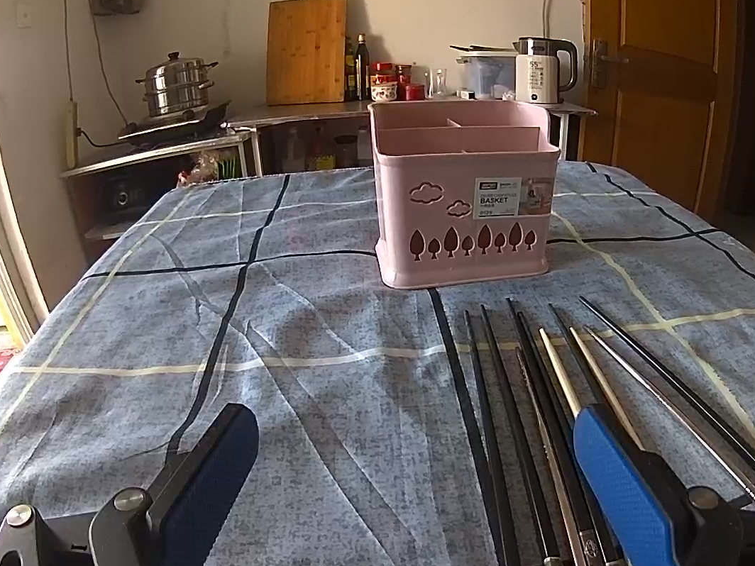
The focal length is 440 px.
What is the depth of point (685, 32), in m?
1.258
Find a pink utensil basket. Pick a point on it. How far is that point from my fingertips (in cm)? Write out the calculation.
Where the fingertips would meet: pixel (417, 401), depth ~ 13.1 cm
Pink utensil basket: pixel (464, 173), depth ~ 32.1 cm
Forward = object depth - fingertip depth = 32.1 - 13.1 = 19.0 cm
Right of the fingertips ~ 3.5 cm
Down from the fingertips ~ -12.1 cm
Total distance = sqrt(forward**2 + right**2 + down**2) = sqrt(19.0**2 + 3.5**2 + (-12.1)**2) = 22.8 cm
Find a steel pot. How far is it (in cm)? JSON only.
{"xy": [176, 84], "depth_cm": 120.3}
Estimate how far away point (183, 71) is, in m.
1.203
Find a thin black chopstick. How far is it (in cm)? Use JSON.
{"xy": [511, 557], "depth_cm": 15.9}
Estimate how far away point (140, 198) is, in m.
1.329
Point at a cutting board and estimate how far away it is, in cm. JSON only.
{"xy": [306, 29], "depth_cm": 141.9}
